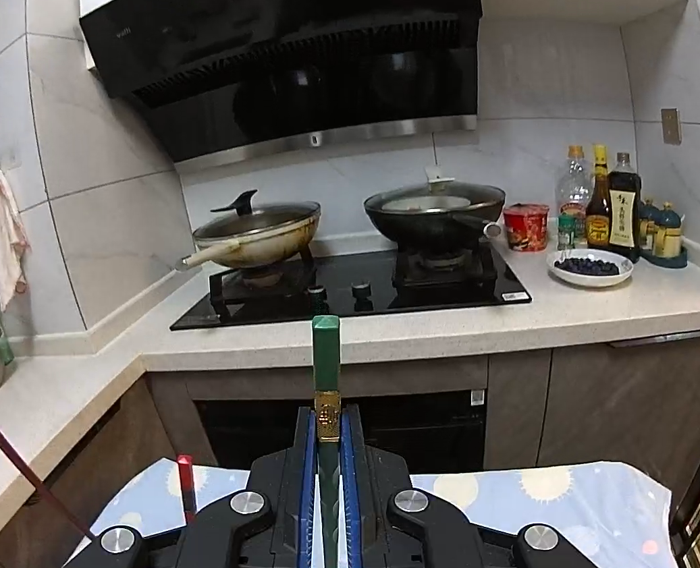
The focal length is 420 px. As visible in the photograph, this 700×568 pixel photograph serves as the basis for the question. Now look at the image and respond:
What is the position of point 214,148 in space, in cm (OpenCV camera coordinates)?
(-39.0, -40.3, 114.2)

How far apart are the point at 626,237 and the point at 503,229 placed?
0.364 meters

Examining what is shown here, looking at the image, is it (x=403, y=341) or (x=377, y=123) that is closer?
(x=403, y=341)

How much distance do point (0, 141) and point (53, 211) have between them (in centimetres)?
24.9

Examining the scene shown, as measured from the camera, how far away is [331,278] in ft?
3.389

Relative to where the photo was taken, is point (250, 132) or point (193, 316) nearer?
point (193, 316)

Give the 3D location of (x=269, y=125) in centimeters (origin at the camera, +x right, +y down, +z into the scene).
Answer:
(-21.7, -44.3, 108.8)

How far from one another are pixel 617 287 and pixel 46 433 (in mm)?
1110

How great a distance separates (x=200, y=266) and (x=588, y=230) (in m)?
1.177

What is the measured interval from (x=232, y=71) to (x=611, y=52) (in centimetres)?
110.6

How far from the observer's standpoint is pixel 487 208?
2.670 feet

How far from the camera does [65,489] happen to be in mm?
512

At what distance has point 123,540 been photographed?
0.053 m

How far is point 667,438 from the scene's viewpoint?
70.9 centimetres

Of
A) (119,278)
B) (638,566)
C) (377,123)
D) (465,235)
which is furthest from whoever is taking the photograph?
(377,123)

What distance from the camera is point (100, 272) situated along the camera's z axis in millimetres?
860

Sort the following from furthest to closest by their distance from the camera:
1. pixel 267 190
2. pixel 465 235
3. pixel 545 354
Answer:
pixel 267 190 > pixel 465 235 > pixel 545 354

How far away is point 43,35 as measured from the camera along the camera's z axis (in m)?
0.627

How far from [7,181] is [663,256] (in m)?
1.560

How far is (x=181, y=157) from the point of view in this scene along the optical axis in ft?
3.807

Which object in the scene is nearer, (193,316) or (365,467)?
(365,467)

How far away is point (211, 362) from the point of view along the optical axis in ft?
2.480

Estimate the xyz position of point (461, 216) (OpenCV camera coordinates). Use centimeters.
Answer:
(22.0, -13.6, 80.5)
